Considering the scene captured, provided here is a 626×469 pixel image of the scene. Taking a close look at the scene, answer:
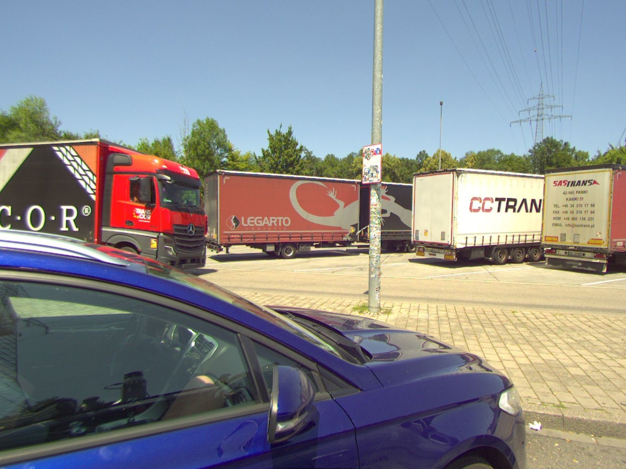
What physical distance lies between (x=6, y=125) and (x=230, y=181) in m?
42.0

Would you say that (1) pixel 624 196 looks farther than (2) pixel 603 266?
No

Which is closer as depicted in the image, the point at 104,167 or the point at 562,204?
the point at 104,167

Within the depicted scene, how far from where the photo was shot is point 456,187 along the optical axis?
15689 mm

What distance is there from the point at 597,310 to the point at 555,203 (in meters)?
10.6

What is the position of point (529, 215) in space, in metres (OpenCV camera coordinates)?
(10.38, -0.90, 18.15)

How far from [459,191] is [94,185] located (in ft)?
43.5

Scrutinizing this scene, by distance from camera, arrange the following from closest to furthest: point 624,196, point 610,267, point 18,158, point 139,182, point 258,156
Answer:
point 139,182 → point 18,158 → point 624,196 → point 610,267 → point 258,156

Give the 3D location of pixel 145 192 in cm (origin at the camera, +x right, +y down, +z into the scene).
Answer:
(-587, -141, 1369)

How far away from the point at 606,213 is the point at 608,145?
109ft

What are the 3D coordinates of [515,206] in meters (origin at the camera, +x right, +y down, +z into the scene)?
(9.36, -1.25, 17.58)

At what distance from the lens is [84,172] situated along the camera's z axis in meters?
12.0

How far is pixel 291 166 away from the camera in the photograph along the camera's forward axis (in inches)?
1765

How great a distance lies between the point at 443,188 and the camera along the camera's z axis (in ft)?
52.5

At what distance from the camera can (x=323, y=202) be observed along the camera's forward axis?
2000cm

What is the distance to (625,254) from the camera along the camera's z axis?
1497cm

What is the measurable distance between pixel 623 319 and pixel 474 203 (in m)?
10.7

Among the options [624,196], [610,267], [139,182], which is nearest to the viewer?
[139,182]

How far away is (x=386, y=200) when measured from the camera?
21945 mm

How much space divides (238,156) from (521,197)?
32531mm

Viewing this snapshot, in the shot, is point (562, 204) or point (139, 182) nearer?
point (139, 182)

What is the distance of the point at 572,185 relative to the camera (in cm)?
1494

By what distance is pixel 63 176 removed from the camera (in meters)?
12.1
